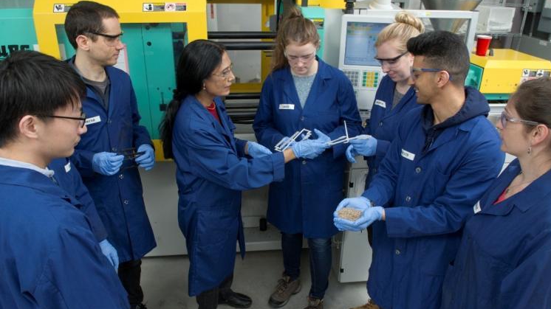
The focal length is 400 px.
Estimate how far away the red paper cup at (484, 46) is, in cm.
219.5
